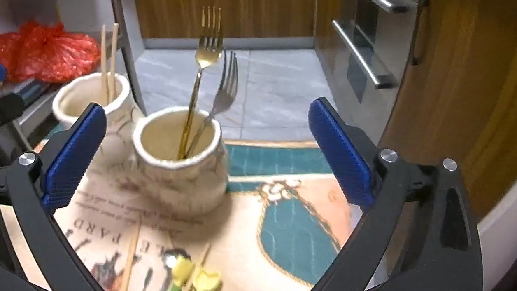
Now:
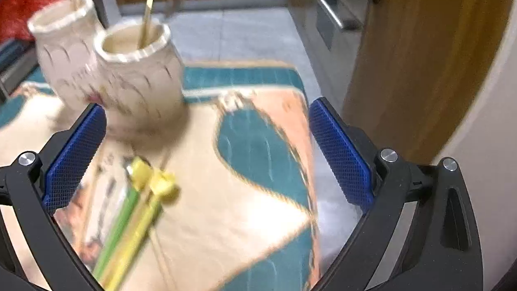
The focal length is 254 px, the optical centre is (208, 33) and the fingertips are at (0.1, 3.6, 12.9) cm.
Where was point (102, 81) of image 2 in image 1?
[141, 177]
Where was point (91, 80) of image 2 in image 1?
[128, 174]
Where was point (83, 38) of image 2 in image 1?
[119, 129]
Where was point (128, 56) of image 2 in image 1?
[175, 162]
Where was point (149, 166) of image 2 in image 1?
[190, 260]
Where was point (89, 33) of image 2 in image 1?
[127, 124]
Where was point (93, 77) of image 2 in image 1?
[130, 172]
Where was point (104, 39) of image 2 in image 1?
[143, 128]
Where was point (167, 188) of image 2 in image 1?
[211, 287]
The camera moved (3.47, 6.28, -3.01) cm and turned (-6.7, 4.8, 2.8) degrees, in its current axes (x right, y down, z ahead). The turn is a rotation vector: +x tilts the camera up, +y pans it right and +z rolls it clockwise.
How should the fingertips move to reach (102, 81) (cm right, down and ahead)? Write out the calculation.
In image 1: (141, 177)
Lens distortion: too large to triangulate
Depth ≈ 24.1 cm
Right of the camera ≈ -10.9 cm
Down from the camera ≈ 5.0 cm
Offset = (right, down, depth) − fingertips = (-10.9, 5.0, 24.1) − (0.1, 3.6, 12.9) = (-11.0, 1.4, 11.2) cm
Between the fingers? no
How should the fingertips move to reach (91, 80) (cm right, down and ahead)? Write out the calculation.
In image 1: (128, 174)
Lens distortion: too large to triangulate
Depth ≈ 24.3 cm
Right of the camera ≈ -12.3 cm
Down from the camera ≈ 5.0 cm
Offset = (right, down, depth) − fingertips = (-12.3, 5.0, 24.3) − (0.1, 3.6, 12.9) = (-12.4, 1.4, 11.4) cm
Between the fingers? no
